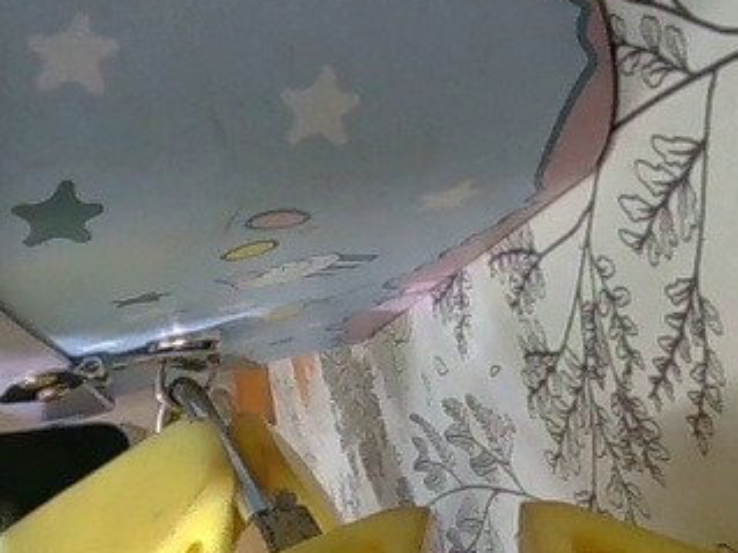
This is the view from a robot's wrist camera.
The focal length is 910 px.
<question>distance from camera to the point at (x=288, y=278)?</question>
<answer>10.6 centimeters.</answer>
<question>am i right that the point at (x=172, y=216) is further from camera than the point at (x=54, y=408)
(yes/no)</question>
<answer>No.</answer>
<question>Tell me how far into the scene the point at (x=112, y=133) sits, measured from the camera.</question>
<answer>7.5 centimeters.</answer>
